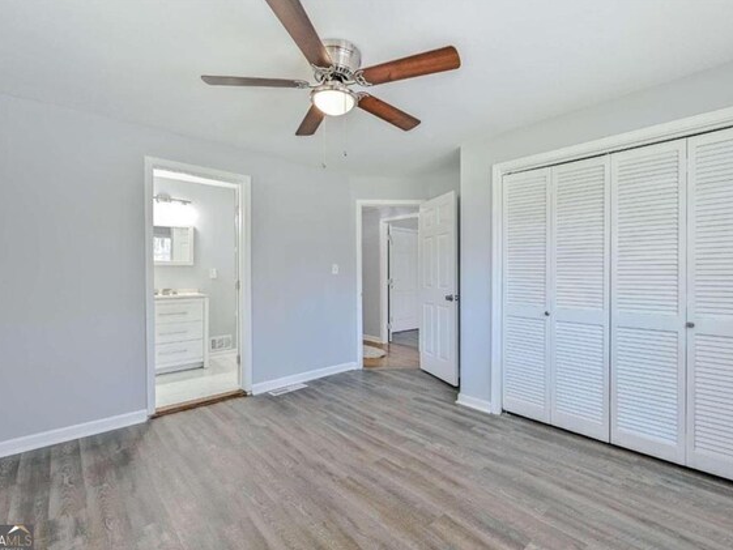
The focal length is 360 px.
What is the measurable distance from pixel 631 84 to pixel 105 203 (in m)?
3.69

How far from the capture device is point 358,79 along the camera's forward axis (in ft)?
5.79

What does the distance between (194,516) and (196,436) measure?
94 centimetres

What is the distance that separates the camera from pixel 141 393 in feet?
9.59

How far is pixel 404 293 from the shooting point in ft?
22.5

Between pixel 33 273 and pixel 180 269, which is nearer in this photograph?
pixel 33 273

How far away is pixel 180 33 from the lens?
176 centimetres

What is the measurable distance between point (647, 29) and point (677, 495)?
2388 millimetres

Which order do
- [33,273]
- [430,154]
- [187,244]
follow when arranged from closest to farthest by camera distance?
[33,273] < [430,154] < [187,244]

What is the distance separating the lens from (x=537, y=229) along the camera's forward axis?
2.82m

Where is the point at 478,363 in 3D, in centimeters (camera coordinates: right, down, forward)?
(98, 78, 318)

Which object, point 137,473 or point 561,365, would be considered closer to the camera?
point 137,473

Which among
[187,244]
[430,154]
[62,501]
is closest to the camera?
[62,501]

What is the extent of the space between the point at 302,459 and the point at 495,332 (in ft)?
5.92

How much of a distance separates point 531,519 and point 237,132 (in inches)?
129

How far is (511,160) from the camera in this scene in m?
2.93

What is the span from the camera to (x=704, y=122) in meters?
2.08

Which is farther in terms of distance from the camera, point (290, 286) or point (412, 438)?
point (290, 286)

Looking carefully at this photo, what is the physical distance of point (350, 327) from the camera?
440cm

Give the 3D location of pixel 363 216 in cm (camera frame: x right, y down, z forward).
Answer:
(-4, -102, 632)

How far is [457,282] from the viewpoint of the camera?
375cm

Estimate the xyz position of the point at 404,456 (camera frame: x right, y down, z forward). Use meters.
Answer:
(0.24, 1.17, 2.35)

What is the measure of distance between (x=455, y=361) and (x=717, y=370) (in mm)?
2014
